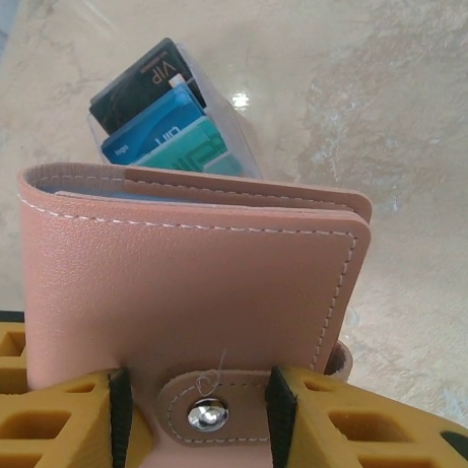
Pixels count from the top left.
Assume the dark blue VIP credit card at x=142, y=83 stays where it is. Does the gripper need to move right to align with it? No.
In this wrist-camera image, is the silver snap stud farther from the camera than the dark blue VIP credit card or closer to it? Closer.
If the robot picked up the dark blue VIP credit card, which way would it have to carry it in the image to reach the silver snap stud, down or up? Down.
